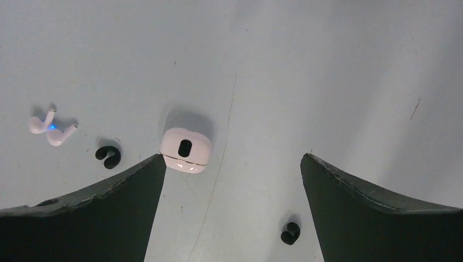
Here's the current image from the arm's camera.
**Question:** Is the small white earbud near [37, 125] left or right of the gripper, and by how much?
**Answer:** 215 millimeters left.

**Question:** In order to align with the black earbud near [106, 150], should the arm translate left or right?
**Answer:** Left.

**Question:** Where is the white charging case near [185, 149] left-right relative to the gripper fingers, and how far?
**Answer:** 51 millimeters left.

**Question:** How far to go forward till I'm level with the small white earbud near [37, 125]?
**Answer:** 85 millimeters.

